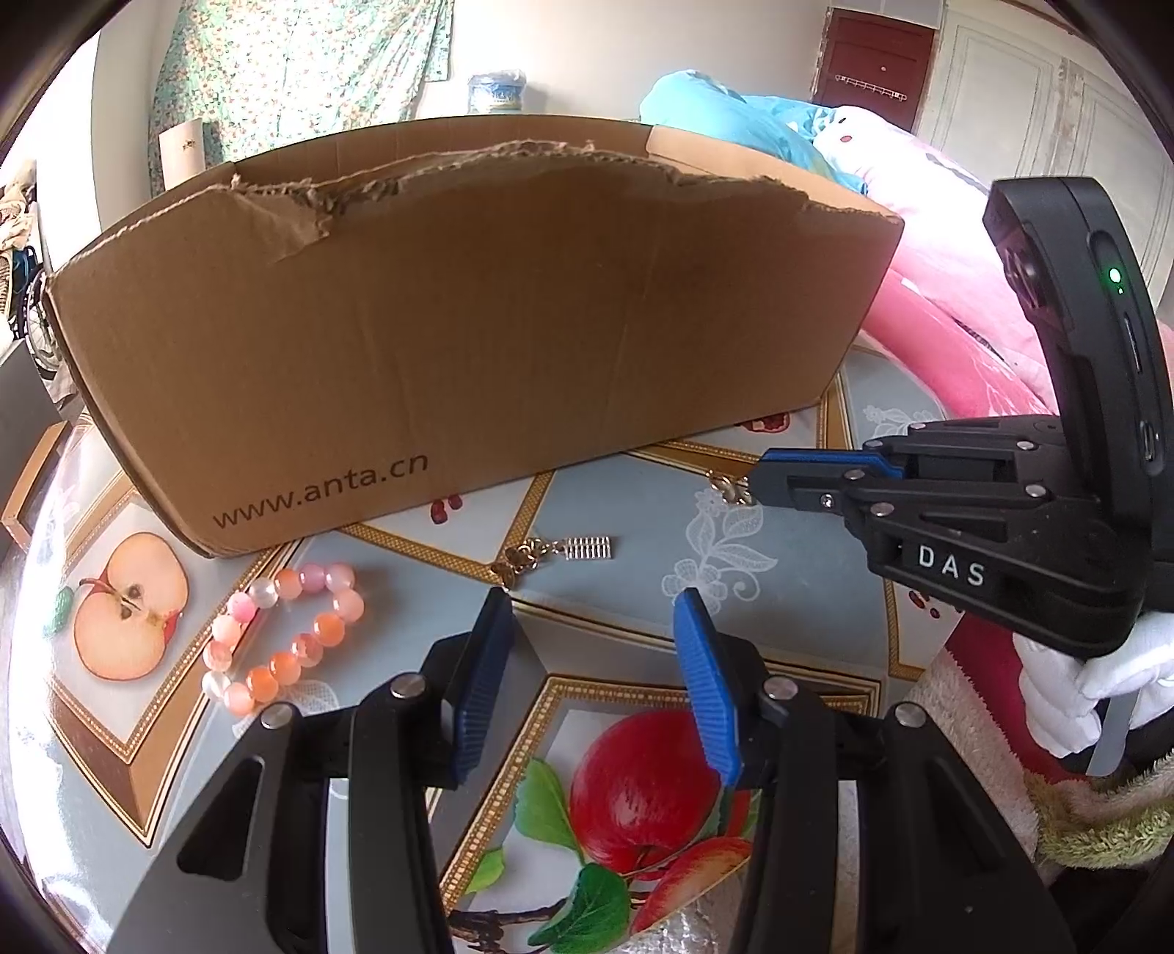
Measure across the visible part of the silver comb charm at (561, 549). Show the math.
True span ≈ 4.0 cm
Opposite edges: (492, 571), (608, 536)
Apparent span = sqrt((608 - 492)^2 + (571 - 536)^2) = 121 px
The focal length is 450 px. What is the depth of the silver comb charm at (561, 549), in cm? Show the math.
Depth = focal length * true span / apparent span = 450 * 4.0 / 121 = 14.9 cm
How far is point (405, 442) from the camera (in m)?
0.124
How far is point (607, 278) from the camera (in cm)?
10.9
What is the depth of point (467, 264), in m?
0.091
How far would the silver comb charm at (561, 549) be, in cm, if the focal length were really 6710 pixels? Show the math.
Depth = focal length * true span / apparent span = 6710 * 4.0 / 121 = 221.8 cm
